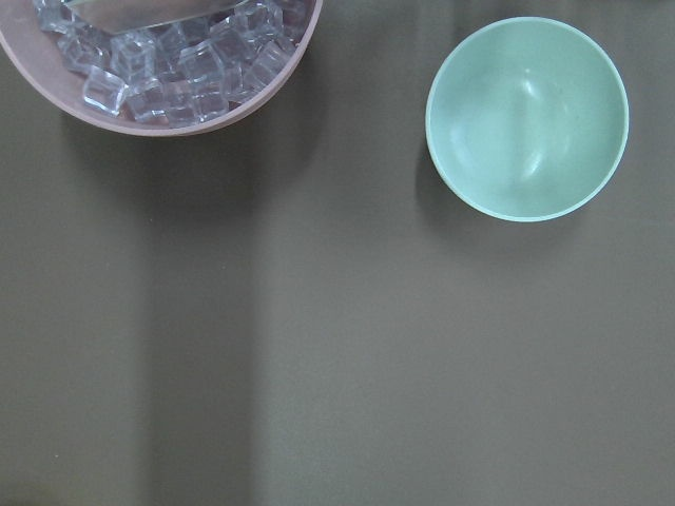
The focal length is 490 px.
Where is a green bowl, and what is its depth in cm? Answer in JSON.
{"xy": [525, 117], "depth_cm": 37.5}
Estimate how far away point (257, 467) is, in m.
0.387
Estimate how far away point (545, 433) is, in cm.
38.9
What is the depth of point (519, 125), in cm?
37.5
